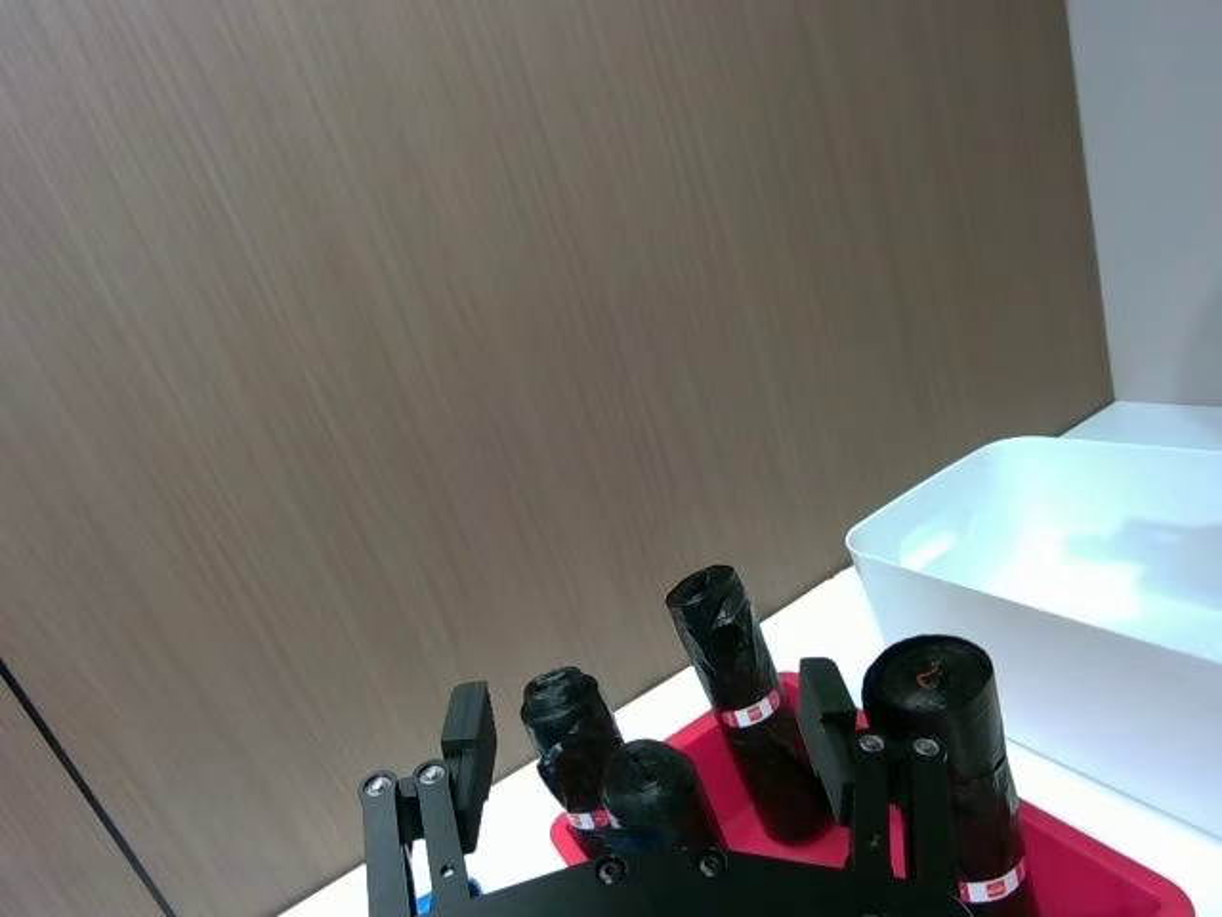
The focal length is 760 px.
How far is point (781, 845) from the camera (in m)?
0.429
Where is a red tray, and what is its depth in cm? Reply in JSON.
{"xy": [1083, 879], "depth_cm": 30.1}
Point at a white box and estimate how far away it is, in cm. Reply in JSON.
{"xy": [1066, 554], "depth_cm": 56.6}
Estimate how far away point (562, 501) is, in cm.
57.2
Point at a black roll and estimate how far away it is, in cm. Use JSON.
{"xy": [655, 801], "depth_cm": 27.6}
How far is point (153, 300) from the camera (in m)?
0.445
